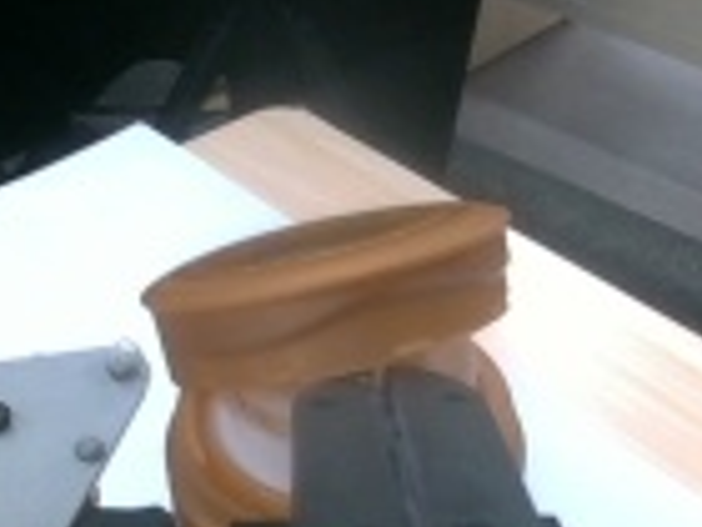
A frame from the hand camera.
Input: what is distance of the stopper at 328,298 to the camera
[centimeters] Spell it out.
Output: thirteen centimetres
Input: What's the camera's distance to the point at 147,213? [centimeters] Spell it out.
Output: fifty-five centimetres
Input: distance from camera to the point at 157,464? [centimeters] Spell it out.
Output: forty-two centimetres
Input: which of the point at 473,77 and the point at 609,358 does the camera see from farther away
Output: the point at 473,77
